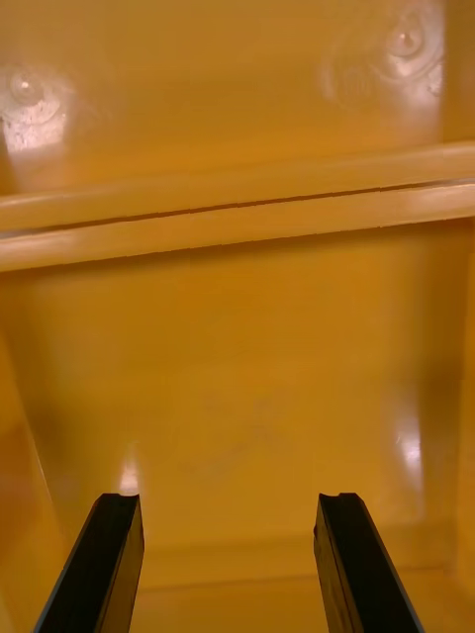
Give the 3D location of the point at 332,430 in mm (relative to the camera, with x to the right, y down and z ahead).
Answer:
(72, 80, 271)

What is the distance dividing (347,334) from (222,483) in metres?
0.140

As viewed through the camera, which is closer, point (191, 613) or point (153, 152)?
point (153, 152)

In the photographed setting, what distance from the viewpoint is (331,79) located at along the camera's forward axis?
0.212m

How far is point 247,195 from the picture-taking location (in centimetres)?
16.8

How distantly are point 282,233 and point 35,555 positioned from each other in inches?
10.95

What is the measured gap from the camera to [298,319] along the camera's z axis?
0.250m

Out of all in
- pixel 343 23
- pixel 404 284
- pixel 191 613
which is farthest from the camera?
pixel 191 613

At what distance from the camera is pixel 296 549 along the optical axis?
0.983 feet

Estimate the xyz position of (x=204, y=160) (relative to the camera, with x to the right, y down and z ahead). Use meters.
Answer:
(-0.014, -0.089, 0.223)

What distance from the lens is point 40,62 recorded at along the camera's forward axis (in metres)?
0.210

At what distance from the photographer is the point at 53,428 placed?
0.273 m

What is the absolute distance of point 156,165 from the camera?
0.736 ft

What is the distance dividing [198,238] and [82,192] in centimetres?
5.4

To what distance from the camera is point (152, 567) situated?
305 millimetres

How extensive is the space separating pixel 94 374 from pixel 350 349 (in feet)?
0.560

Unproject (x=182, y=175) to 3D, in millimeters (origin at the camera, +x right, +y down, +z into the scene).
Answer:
(-20, -61, 169)

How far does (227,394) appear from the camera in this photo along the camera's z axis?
0.264 meters

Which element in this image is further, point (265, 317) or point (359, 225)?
point (265, 317)

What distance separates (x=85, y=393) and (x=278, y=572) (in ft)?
0.680

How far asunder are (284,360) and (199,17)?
0.662 ft

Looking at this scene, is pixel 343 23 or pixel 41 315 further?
pixel 41 315

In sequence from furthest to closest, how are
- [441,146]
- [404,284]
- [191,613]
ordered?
[191,613], [404,284], [441,146]
